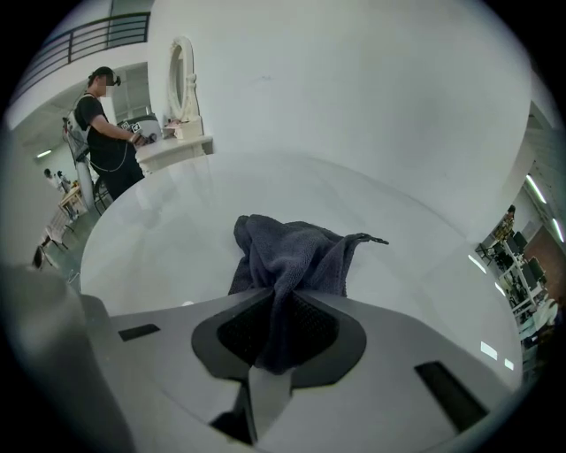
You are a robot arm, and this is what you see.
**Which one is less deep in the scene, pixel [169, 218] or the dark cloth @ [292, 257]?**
The dark cloth @ [292, 257].

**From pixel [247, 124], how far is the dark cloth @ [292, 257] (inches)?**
24.2 inches.

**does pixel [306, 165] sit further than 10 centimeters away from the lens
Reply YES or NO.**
YES.

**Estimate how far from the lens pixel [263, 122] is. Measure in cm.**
43.9 centimeters.

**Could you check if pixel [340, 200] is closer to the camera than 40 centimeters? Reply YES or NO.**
YES.

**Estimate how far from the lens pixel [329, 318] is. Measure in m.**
0.062 meters.

